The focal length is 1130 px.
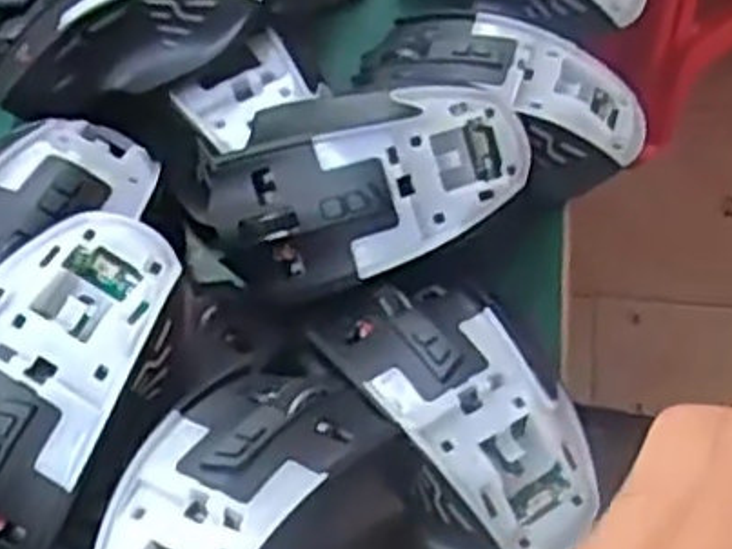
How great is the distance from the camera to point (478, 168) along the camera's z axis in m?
0.422

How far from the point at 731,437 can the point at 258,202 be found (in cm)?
20.7

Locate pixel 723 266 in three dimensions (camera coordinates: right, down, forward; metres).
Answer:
(0.428, -0.010, 1.338)

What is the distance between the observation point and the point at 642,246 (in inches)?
52.11

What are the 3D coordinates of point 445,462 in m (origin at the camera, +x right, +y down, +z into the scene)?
(0.025, 0.060, 0.357)

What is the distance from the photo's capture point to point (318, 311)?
40.4 centimetres

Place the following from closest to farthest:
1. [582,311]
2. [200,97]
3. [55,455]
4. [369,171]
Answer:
[55,455] < [369,171] < [200,97] < [582,311]

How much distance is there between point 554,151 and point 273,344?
0.440 ft

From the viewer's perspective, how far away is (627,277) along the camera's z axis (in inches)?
51.35

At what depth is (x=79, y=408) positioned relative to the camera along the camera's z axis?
32.7 cm

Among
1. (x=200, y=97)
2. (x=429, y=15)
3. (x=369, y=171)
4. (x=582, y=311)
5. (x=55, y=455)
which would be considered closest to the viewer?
(x=55, y=455)

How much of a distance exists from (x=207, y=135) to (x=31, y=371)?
13.4 centimetres

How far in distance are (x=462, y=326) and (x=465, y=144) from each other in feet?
0.231

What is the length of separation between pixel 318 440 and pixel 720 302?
1.068 metres

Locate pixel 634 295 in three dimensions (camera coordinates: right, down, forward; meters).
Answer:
(0.315, 0.024, 1.311)

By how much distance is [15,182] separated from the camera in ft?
1.269

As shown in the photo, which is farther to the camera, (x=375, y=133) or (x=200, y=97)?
(x=200, y=97)

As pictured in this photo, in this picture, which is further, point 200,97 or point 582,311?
point 582,311

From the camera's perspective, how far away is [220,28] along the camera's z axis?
435 millimetres

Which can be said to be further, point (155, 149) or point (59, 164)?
point (155, 149)

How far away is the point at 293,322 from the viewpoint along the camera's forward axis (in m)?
0.407

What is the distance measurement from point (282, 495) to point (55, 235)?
11.1 cm

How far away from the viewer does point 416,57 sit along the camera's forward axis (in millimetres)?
454
